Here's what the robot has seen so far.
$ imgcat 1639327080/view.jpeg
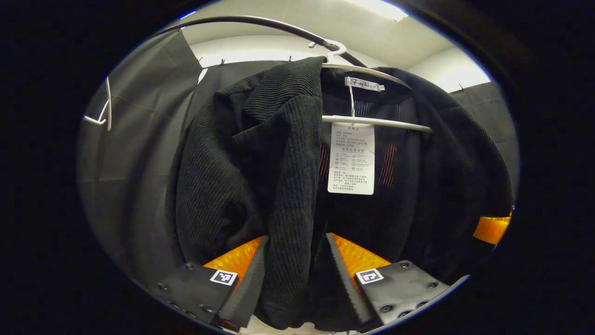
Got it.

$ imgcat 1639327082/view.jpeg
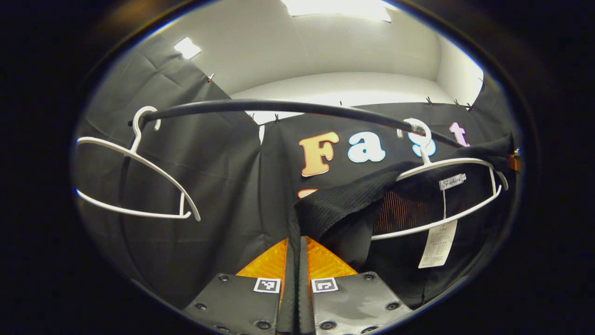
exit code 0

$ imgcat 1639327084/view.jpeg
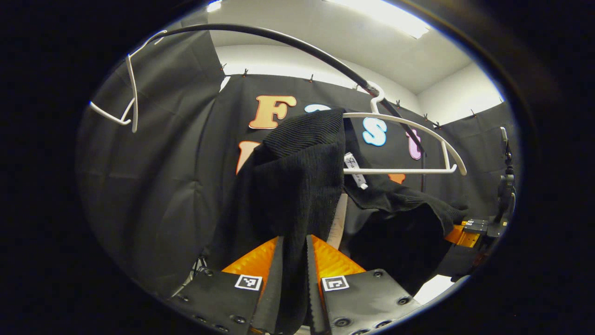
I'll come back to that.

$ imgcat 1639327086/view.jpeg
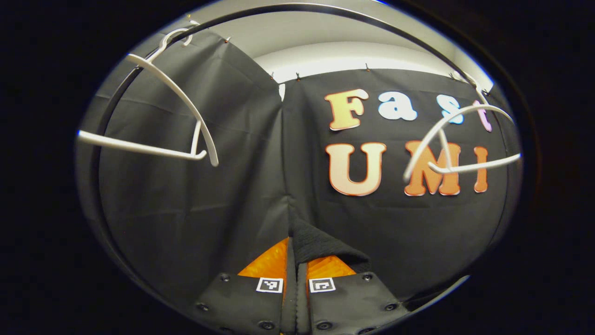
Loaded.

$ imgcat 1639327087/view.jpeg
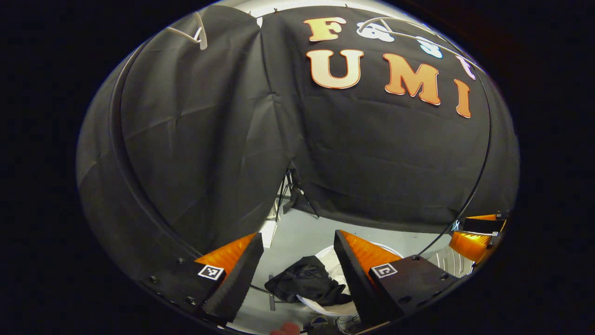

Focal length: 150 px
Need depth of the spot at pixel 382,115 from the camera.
62.1 centimeters
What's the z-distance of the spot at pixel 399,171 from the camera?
72.2 centimeters
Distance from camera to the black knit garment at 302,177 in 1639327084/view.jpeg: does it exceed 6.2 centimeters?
yes
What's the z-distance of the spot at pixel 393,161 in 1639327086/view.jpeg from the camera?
61.5 centimeters
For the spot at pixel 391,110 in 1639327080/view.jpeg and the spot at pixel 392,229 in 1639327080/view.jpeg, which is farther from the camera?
the spot at pixel 391,110 in 1639327080/view.jpeg
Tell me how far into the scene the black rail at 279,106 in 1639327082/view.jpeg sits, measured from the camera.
17.2 centimeters
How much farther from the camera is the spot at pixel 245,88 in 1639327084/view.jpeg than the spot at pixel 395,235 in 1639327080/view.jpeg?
81.1 centimeters
